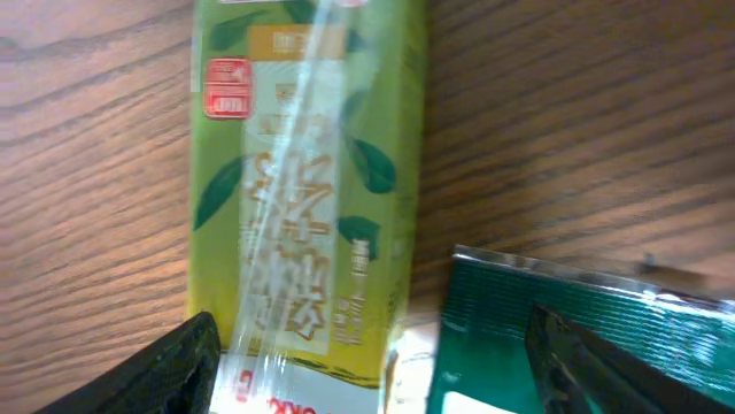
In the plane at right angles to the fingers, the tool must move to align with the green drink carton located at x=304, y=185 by 1.4 cm left and 3.8 cm up.
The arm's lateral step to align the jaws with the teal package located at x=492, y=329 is 4.0 cm right.
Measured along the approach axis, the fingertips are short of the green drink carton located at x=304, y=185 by 1.2 cm.
